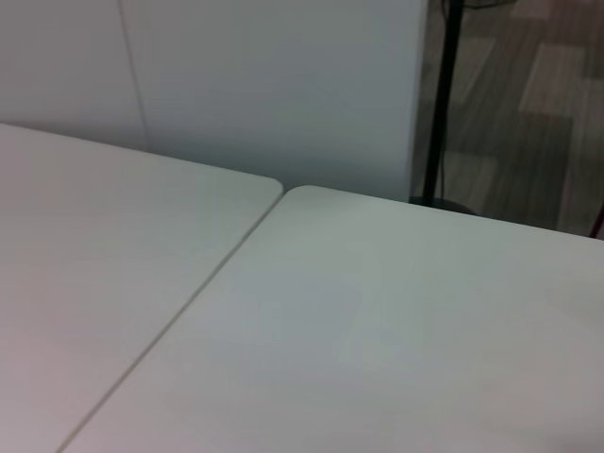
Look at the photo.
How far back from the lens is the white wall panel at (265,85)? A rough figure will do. approximately 0.70 metres
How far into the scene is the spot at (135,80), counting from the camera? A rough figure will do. approximately 0.77 metres
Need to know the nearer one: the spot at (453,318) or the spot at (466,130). the spot at (453,318)
